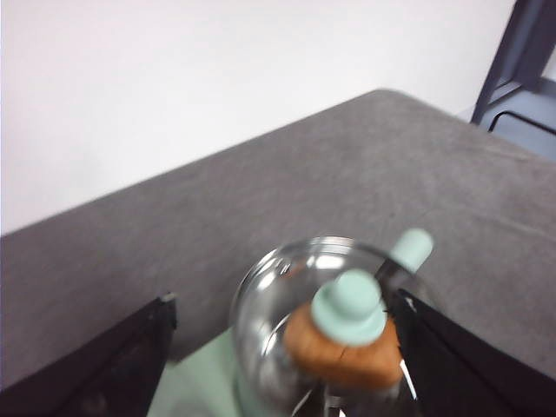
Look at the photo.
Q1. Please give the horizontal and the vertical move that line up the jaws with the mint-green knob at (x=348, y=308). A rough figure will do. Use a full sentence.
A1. To point right at the mint-green knob at (x=348, y=308), I need to shift 4 cm to the right and 7 cm down.

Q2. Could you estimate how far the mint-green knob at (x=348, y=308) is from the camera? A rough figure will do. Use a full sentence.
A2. The distance between the lens and the mint-green knob at (x=348, y=308) is 25 cm.

